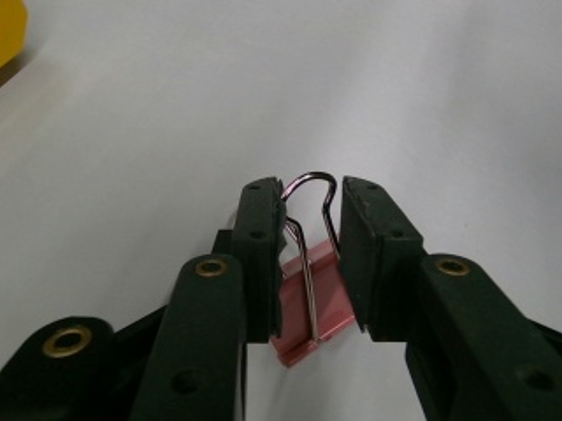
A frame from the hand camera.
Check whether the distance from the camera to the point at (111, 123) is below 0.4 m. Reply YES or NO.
YES
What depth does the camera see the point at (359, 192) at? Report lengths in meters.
about 0.10 m
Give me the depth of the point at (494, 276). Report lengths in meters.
about 0.14 m
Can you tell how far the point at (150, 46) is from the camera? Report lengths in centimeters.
about 18 cm
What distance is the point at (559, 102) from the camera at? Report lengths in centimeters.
about 19 cm
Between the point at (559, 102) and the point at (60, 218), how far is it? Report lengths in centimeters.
about 23 cm
